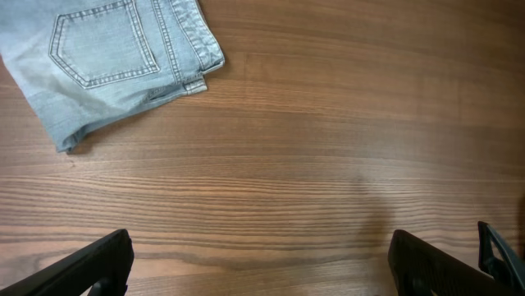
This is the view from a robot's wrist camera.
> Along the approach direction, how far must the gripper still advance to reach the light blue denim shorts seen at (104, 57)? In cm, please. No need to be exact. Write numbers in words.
Thirty-three centimetres.
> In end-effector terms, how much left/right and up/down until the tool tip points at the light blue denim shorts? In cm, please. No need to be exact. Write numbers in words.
Twenty-three centimetres to the left, two centimetres up.
